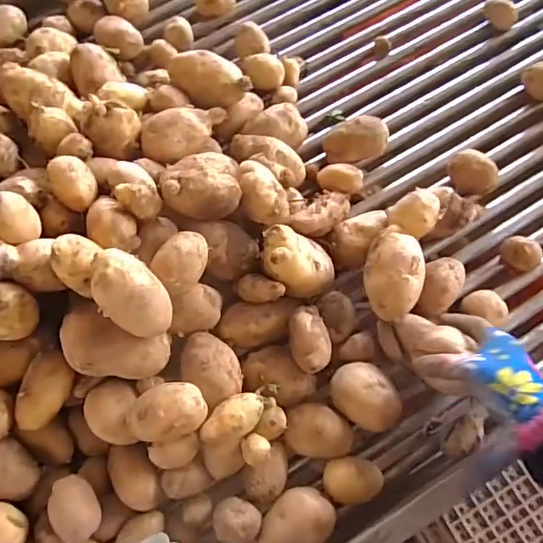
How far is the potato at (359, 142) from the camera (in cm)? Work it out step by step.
Opposite edges: (322, 148), (389, 131)
True span ≈ 9.7 cm
Span in the image = sqrt((389 - 322)^2 + (148 - 131)^2) = 69 px
Focal length ≈ 510 px
Distance = focal length * true span / span in the image = 510 * 9.7 / 69 = 71.7 cm
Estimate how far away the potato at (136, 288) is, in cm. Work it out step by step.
Opposite edges: (95, 255), (167, 331)
True span ≈ 10.5 cm
Span in the image = sqrt((167 - 95)^2 + (331 - 255)^2) = 105 px
Distance = focal length * true span / span in the image = 510 * 10.5 / 105 = 51.0 cm
